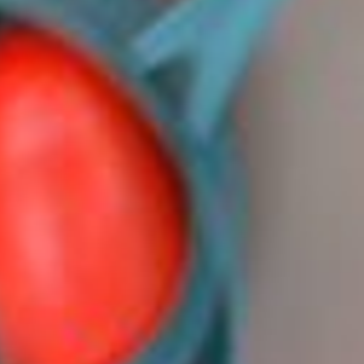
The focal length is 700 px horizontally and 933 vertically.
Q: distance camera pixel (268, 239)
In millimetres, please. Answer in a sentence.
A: I'd say 232 mm.
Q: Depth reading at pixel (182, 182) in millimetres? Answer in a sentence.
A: I'd estimate 202 mm.
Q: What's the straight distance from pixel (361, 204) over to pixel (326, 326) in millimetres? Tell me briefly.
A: Close to 36 mm.
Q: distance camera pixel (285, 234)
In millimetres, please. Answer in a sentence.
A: The depth is 231 mm.
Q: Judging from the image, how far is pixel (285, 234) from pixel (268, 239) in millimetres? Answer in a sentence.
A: It's about 6 mm.
